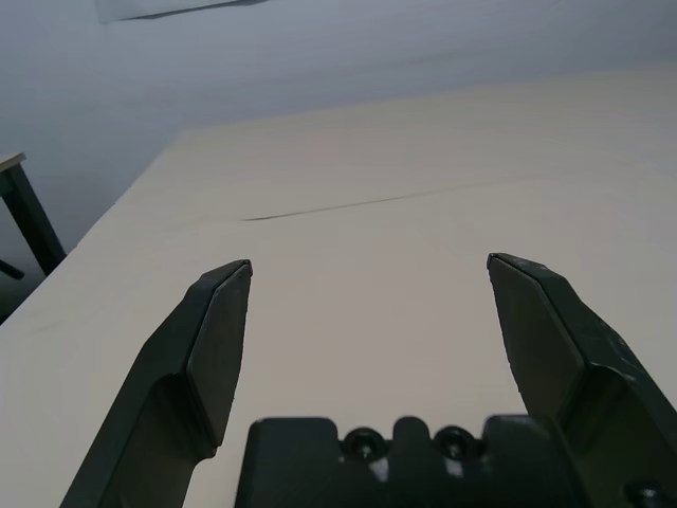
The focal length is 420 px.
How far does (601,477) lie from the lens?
0.072 metres

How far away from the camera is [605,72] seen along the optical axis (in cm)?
91.9

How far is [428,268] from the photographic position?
0.339 meters

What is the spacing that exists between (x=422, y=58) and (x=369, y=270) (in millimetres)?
742

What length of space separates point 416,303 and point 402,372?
0.222ft

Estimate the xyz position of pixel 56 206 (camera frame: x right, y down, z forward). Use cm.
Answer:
(-79.6, -12.9, 117.9)

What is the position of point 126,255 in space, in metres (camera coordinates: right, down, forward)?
(-0.215, 0.003, 0.426)

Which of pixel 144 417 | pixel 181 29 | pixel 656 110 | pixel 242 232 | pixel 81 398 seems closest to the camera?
pixel 144 417

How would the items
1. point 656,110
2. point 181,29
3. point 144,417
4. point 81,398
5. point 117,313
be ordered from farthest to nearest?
point 181,29
point 656,110
point 117,313
point 81,398
point 144,417

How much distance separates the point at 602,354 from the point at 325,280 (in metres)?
0.273

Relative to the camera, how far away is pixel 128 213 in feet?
1.745

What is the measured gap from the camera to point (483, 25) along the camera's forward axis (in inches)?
35.09

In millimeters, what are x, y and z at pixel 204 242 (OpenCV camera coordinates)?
(-136, -10, 430)

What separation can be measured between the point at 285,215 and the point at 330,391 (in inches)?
10.37

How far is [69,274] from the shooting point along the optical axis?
0.405 m

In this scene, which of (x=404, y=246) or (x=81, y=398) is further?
(x=404, y=246)

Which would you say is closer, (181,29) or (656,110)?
(656,110)

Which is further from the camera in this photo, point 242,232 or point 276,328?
point 242,232

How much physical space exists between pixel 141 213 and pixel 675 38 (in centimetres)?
116.3

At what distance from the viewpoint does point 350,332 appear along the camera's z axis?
282 millimetres

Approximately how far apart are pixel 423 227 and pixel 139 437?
0.359 meters

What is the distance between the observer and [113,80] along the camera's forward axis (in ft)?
3.152

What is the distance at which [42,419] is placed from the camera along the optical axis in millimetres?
245
